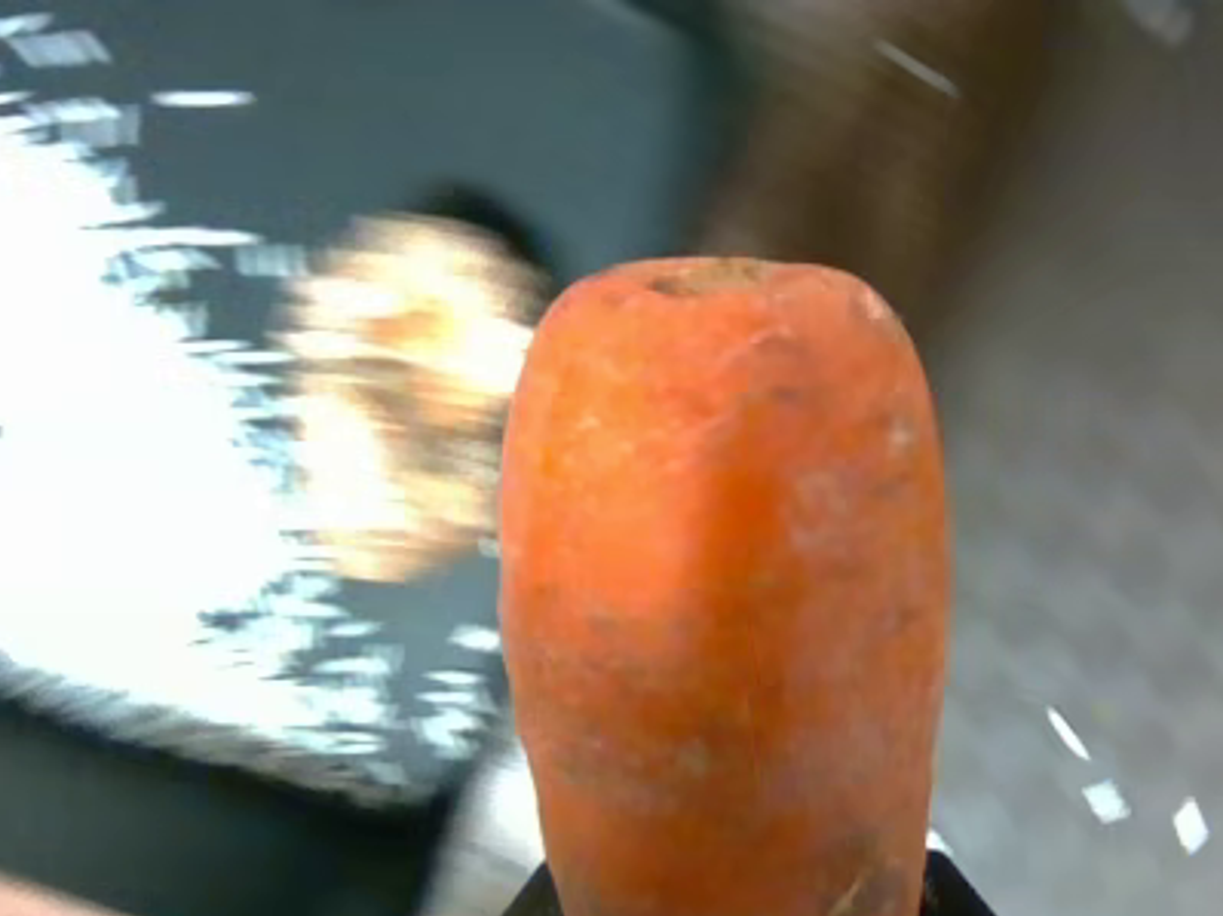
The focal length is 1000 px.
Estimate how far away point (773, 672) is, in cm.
6.3
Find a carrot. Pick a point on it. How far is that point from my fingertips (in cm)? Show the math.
Where the fingertips would meet: at (746, 905), depth ≈ 9.5 cm
Carrot: at (724, 473), depth ≈ 6.0 cm
Ahead = object depth - fingertip depth = 6.0 - 9.5 = -3.5 cm
Right of the fingertips ≈ -0.1 cm
Down from the fingertips ≈ -3.8 cm
Straight-line distance = √(ahead² + right² + down²) = √((-3.5)² + (-0.1)² + (-3.8)²) = 5.2 cm
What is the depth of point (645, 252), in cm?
18.1
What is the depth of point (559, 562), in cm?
6.4
